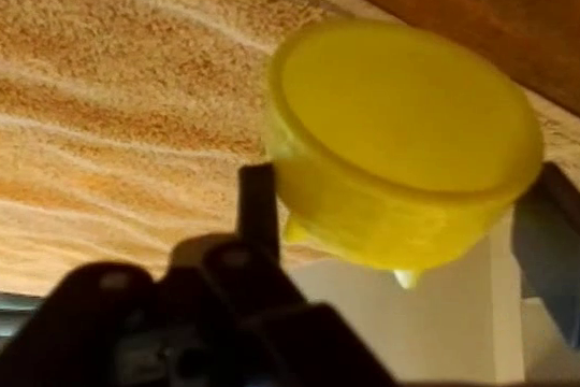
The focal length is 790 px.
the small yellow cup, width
about 2.0 inches
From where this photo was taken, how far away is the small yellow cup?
about 6.1 inches
